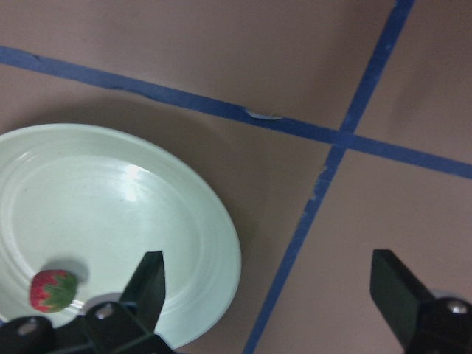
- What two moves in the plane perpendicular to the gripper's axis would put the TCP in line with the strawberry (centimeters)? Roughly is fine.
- 15 cm to the left; 6 cm down
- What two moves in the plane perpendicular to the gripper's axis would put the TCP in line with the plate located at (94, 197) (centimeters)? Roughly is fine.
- 11 cm to the left; 1 cm up
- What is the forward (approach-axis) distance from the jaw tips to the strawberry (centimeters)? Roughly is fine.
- 7 cm
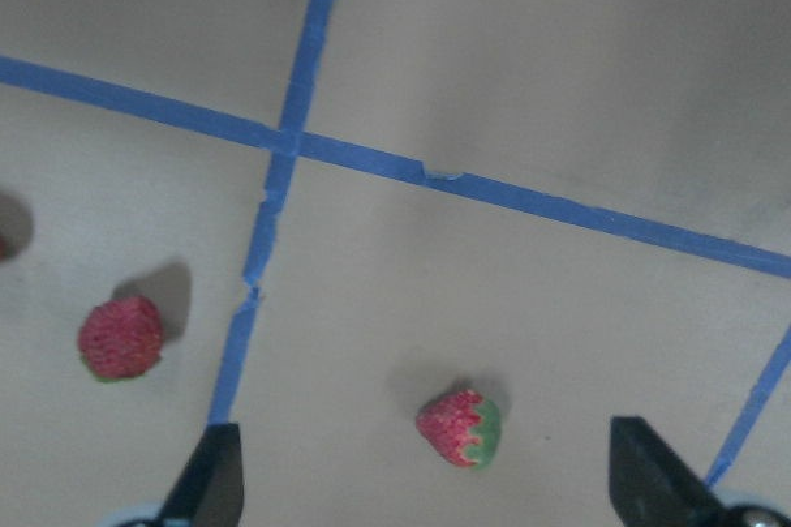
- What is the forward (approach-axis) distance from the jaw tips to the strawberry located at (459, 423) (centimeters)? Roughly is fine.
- 9 cm
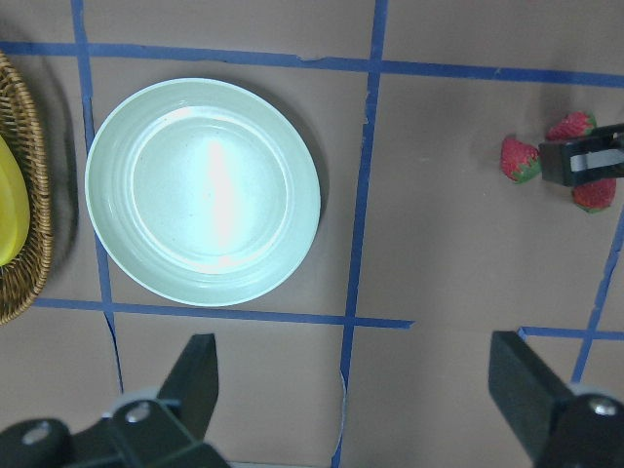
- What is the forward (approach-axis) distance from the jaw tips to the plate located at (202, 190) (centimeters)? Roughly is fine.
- 25 cm
